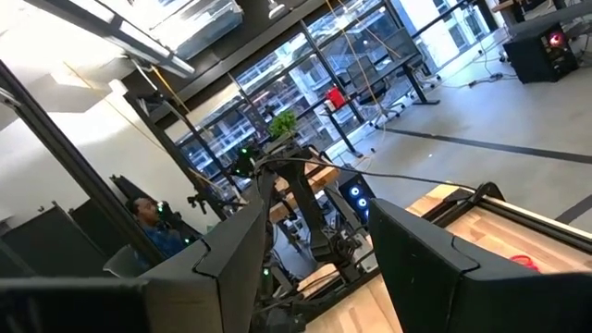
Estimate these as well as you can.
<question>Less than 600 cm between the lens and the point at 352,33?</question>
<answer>Yes</answer>
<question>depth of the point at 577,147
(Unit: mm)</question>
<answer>1987 mm</answer>
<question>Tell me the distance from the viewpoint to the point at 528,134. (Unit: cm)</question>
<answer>243 cm</answer>
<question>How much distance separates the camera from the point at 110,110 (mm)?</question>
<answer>3582 mm</answer>
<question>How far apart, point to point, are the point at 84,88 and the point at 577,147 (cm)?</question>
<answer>464 cm</answer>
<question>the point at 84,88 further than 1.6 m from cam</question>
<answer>Yes</answer>
